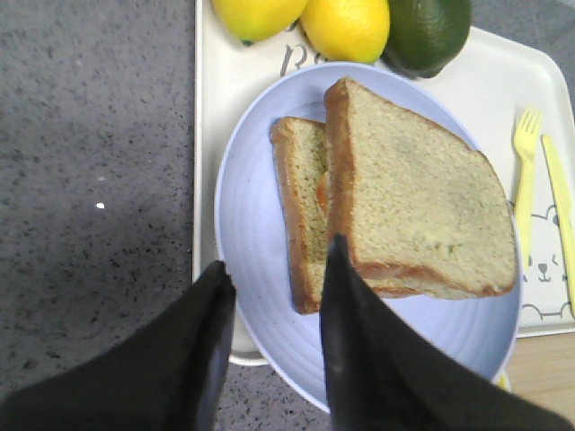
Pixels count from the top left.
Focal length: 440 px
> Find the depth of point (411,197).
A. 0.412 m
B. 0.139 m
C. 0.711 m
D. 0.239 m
D
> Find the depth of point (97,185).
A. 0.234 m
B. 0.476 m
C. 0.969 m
A
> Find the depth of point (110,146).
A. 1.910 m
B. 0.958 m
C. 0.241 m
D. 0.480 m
C
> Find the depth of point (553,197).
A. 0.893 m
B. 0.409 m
B
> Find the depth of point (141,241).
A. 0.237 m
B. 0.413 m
A
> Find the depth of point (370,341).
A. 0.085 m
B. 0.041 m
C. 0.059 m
A
